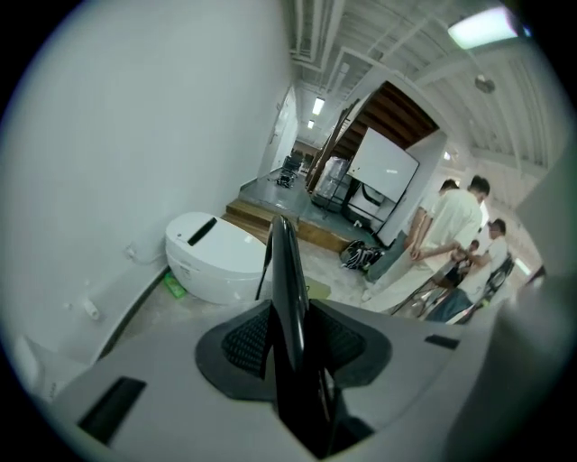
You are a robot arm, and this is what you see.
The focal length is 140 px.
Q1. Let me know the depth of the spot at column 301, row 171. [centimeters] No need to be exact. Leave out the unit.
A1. 587

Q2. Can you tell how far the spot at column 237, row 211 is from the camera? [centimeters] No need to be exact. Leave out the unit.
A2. 179

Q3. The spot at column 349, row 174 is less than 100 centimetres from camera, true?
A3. no

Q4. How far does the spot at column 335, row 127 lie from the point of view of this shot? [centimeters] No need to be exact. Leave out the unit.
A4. 292

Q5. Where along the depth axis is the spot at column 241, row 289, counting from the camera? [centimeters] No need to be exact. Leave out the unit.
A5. 80

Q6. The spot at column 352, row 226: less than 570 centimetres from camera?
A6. yes

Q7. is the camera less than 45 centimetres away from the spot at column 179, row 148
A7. no

